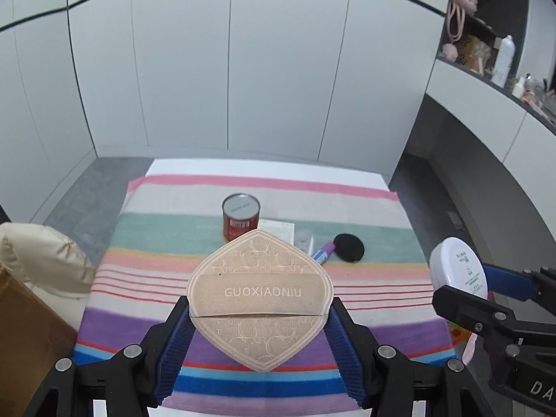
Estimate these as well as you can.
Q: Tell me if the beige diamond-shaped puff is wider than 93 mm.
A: No
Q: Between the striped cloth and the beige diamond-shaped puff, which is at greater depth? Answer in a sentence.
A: That would be the striped cloth.
